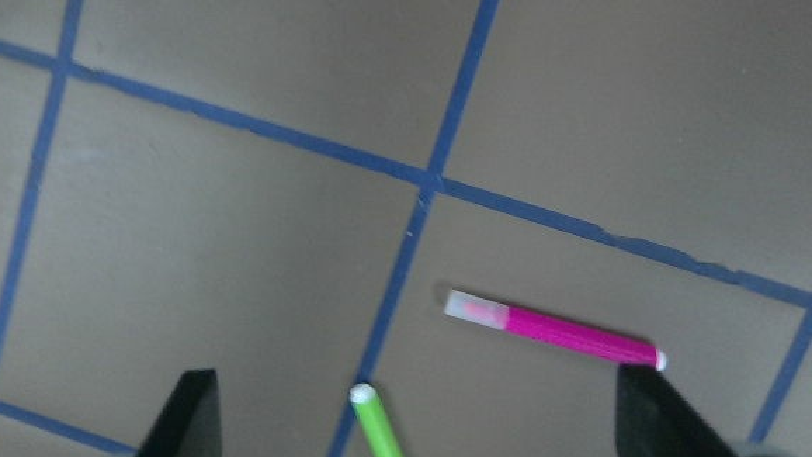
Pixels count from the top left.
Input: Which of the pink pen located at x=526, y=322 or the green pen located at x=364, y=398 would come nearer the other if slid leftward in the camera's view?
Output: the pink pen
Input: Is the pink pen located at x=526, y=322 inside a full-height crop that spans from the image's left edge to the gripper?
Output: no
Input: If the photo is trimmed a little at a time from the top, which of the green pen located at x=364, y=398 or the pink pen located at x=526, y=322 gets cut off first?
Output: the pink pen
